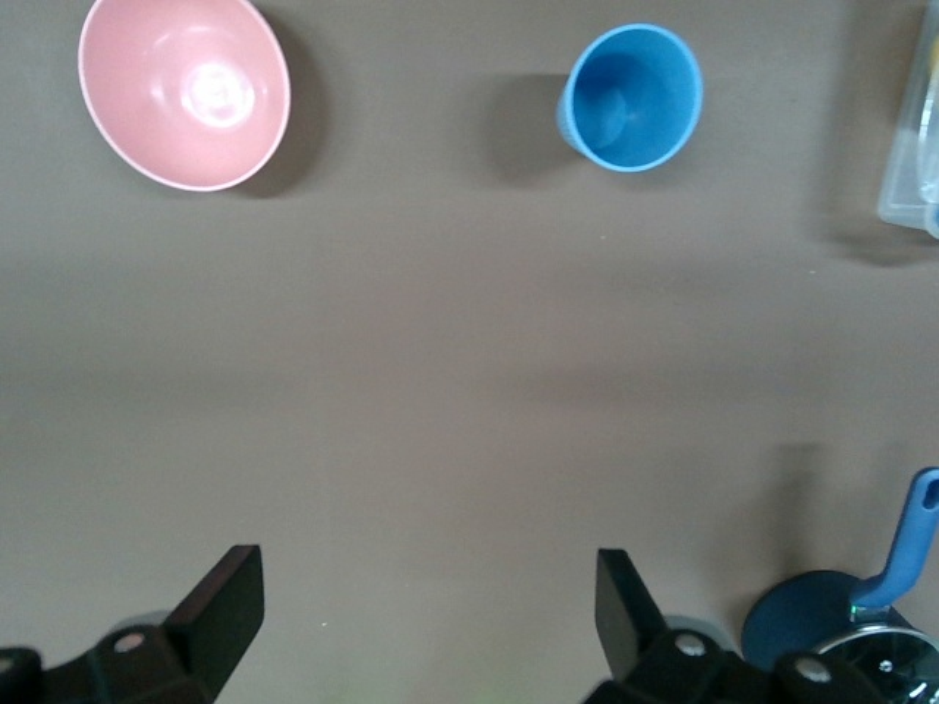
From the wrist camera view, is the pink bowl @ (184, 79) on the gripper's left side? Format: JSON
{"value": true}
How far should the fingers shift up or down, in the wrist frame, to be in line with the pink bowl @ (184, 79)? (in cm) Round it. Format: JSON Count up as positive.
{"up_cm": 23}
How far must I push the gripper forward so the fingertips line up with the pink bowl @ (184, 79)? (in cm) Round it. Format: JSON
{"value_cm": 28}
